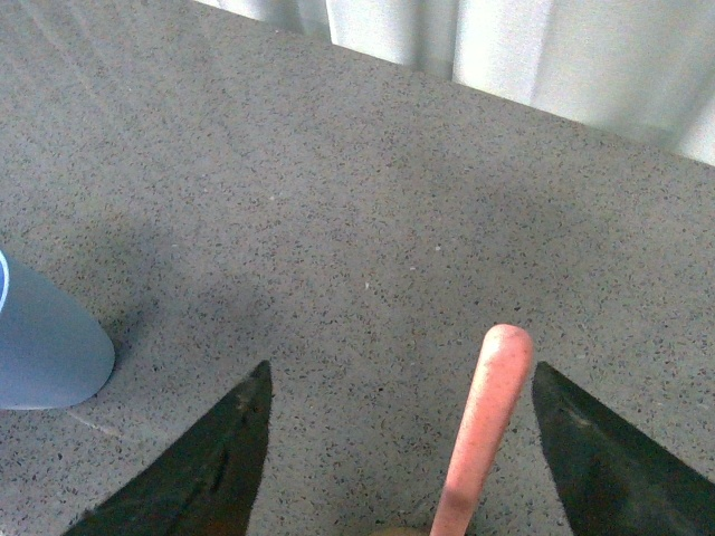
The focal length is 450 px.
The camera is separated from point x=273, y=375 by 28.4 centimeters.
Measured point to point, point x=273, y=375 and point x=520, y=195 are 21.7 centimeters apart.
Point x=169, y=246 appears at a camera distance of 34.0 centimeters.
The distance from the camera to point x=520, y=195 exceeds that to point x=451, y=488 by 24.1 centimeters.
Measured in 3D, the distance from point x=334, y=318 to point x=245, y=206 is 12.3 centimeters.
Along the camera's viewing axis, point x=245, y=206 is 35.0 centimeters out.
The distance between the camera and point x=334, y=318 comes out to 29.8 centimeters.
Point x=258, y=457 sits 8.7 centimeters from the camera.
